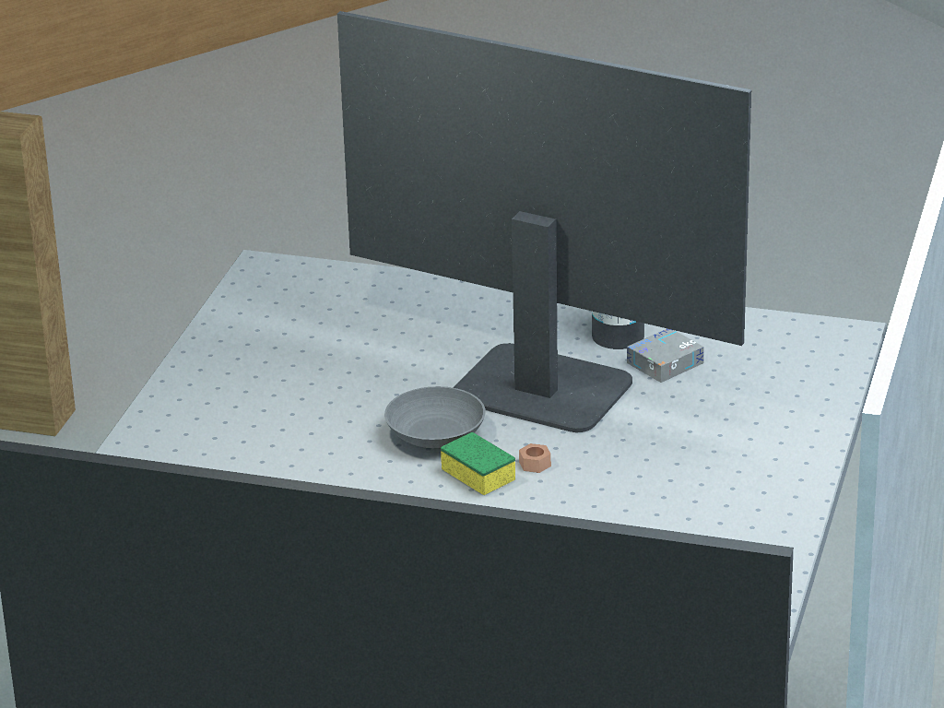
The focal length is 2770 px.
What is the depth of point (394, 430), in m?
3.757
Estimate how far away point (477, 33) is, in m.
7.120
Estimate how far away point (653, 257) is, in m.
3.704
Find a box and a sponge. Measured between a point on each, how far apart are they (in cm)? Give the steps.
Box: pixel (665, 355), depth ≈ 392.3 cm
Sponge: pixel (477, 463), depth ≈ 367.7 cm
Offset in the image plane ≈ 30.1 cm
Depth offset = 392.3 − 367.7 = 24.6 cm
Distance = √(offset in the image plane² + depth offset²) = √(30.1² + 24.6²) = 38.9 cm
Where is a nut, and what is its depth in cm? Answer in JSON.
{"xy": [535, 458], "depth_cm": 371.3}
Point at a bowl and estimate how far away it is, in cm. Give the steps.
Position in the image: (434, 416)
Opposite edges: (384, 417), (483, 417)
Apparent size = 483 − 384 = 99 px
True size ≈ 13.5 cm
Distance = focal length × true size ÷ apparent size = 2770 × 13.5 ÷ 99 = 377.7 cm
